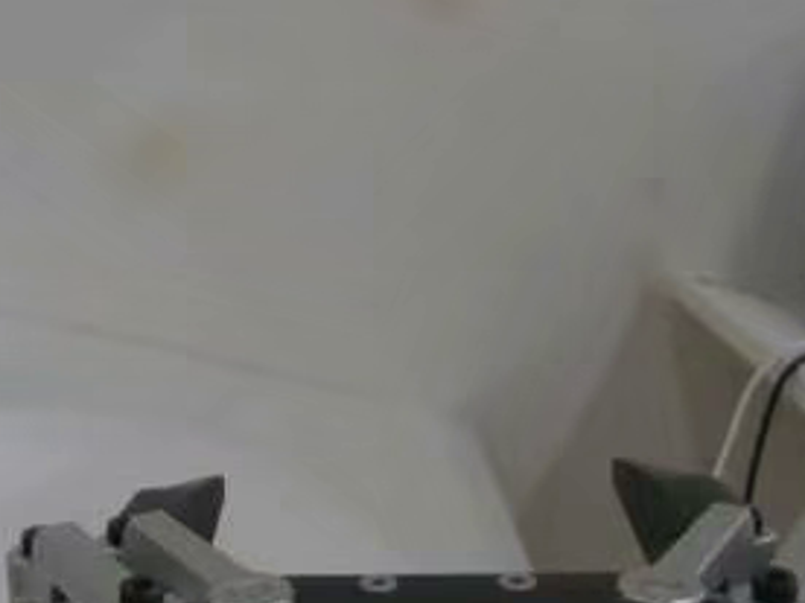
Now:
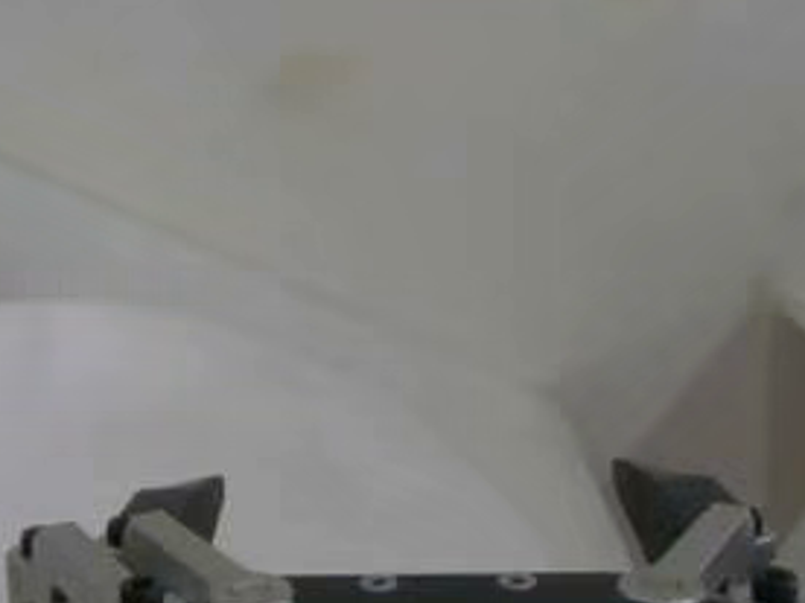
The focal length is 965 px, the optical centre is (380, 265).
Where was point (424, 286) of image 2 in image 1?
[318, 334]
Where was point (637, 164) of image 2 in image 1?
[497, 179]
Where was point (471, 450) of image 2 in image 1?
[368, 486]
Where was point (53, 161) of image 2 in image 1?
out of view
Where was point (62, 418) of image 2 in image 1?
out of view
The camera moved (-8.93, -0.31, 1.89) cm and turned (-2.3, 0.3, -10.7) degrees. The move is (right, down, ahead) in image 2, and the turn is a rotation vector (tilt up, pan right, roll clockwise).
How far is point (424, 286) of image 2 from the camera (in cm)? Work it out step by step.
In image 1: (318, 334)
Lens distortion: small
With the camera's turn undone = (318, 334) rotated by (2.3, -0.3, 10.7) degrees = (305, 282)
Parallax in x = 305 - 424 = -119 px
Pixels from centre = 305 - 380 = -75 px
Depth = (focal length · move right - pixels from centre · move ahead) / parallax = (965 · (-8.93) - (-75) · 1.89) / (-119) = (-8617.45 - (-141.75)) / (-119) = -8475.7 / (-119) = 71.2 cm
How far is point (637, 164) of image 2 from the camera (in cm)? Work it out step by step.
In image 1: (497, 179)
Lens distortion: small
With the camera's turn undone = (497, 179) rotated by (2.3, -0.3, 10.7) degrees = (510, 163)
Parallax in x = 510 - 637 = -127 px
Pixels from centre = 510 - 380 = 130 px
Depth = (focal length · move right - pixels from centre · move ahead) / parallax = (965 · (-8.93) - 130 · 1.89) / (-127) = (-8617.45 - 245.7) / (-127) = -8863.15 / (-127) = 69.8 cm
